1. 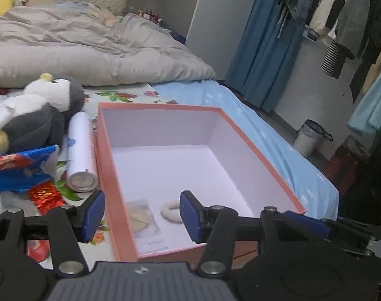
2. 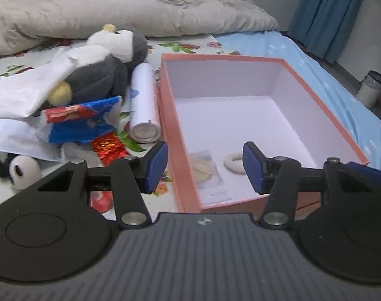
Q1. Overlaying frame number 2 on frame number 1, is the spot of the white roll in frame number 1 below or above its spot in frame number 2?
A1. below

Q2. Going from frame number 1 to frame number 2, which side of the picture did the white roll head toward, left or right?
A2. right

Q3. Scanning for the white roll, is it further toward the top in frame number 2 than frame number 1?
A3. yes

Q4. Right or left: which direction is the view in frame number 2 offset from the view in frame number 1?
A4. left

